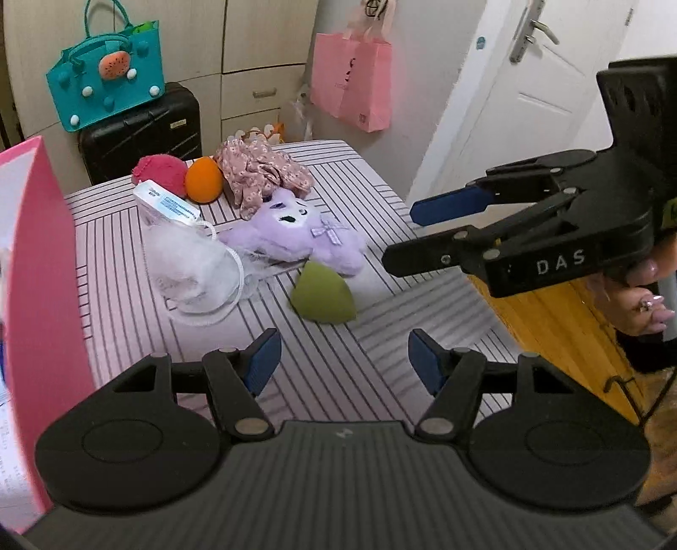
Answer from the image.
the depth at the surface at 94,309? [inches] 7.6 in, roughly.
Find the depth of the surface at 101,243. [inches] 9.1 in.
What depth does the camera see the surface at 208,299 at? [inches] Roughly 7.8 in from the viewpoint.
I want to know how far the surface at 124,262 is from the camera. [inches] 9.0 in from the camera.
